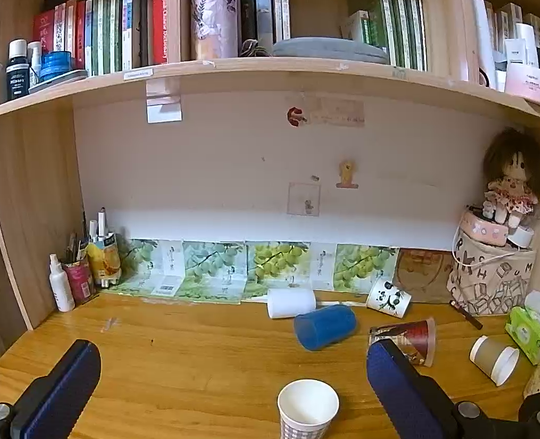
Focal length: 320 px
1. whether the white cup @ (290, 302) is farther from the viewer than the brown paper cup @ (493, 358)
yes
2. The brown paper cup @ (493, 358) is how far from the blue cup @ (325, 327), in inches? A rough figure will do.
about 13 inches
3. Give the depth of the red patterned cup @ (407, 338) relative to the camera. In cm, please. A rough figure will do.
about 47 centimeters
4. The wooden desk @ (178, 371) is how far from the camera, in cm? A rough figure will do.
about 47 centimeters
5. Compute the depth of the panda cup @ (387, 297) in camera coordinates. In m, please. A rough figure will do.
about 0.62 meters
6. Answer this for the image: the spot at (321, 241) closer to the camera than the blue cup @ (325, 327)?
no
